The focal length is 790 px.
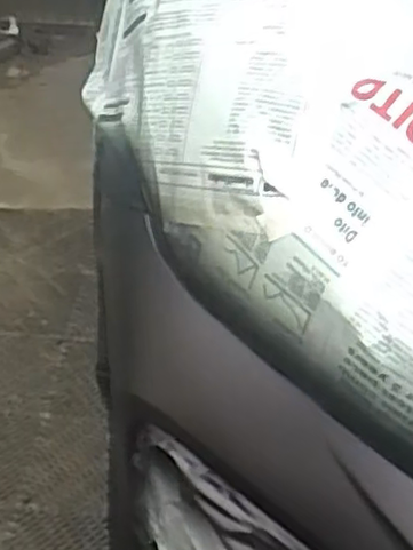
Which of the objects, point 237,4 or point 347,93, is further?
point 237,4

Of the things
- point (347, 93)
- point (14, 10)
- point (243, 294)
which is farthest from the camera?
point (14, 10)

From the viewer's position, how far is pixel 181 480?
59.4 cm

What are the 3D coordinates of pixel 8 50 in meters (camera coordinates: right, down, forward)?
(-0.605, -0.687, 2.434)

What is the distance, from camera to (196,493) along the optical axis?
0.582 m

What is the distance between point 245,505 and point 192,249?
0.190 metres

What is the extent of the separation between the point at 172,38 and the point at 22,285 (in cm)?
130.3

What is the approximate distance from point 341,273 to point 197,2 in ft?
0.794

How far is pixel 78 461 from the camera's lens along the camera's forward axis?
154.4 cm

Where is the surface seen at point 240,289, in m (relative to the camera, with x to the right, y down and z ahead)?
(0.023, 0.010, 0.523)

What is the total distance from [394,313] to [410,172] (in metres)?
0.084

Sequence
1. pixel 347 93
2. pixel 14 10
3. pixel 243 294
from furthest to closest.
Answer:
pixel 14 10 → pixel 243 294 → pixel 347 93

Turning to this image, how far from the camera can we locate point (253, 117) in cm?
49.6

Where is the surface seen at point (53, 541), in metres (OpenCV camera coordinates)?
(-0.277, 0.482, 1.434)

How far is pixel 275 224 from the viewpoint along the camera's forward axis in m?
0.484

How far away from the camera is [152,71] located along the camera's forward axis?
594mm

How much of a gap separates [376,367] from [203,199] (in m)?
0.164

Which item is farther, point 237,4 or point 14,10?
point 14,10

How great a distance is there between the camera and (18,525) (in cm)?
145.7

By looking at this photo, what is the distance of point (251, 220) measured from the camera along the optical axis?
497 millimetres

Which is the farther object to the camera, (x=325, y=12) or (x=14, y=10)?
(x=14, y=10)

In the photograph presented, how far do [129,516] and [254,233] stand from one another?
1.176ft

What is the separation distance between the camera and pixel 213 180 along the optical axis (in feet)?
1.700
